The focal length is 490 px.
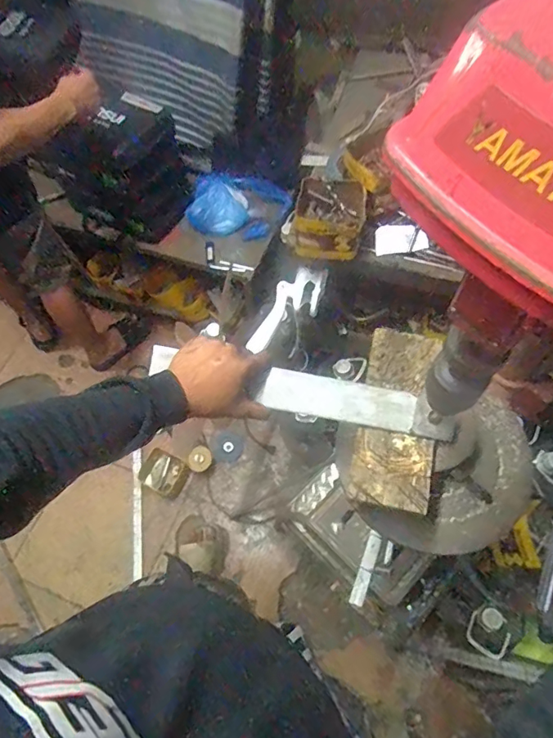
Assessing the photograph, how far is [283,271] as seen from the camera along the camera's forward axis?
139.9 cm

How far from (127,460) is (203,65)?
1.12 m

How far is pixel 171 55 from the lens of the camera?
47.03 inches

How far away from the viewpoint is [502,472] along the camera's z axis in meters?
0.62

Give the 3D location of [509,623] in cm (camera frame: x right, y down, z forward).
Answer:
(47.5, 51.8, 99.4)

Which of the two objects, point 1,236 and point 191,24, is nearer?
point 191,24

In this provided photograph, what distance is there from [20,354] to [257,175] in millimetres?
1081

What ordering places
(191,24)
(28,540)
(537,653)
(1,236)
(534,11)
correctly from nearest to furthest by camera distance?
1. (534,11)
2. (537,653)
3. (191,24)
4. (28,540)
5. (1,236)

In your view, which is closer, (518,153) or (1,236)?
(518,153)

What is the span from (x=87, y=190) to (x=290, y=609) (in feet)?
4.29

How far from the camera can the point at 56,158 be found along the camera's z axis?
127.0cm

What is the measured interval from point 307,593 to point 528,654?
581 mm

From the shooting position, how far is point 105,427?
19.57 inches

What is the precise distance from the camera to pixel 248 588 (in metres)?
1.40

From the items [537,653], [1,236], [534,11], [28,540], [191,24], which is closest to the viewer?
[534,11]

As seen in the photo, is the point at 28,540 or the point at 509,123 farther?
the point at 28,540

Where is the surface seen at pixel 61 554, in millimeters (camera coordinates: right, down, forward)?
(-645, 556, 1462)

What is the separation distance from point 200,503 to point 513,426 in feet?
3.56

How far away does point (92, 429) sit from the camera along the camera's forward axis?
0.49 metres

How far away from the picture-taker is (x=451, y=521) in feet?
1.98

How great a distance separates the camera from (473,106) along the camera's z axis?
0.729 feet

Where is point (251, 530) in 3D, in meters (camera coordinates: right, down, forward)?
(-0.075, 0.484, 1.458)

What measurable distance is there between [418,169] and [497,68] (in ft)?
0.17
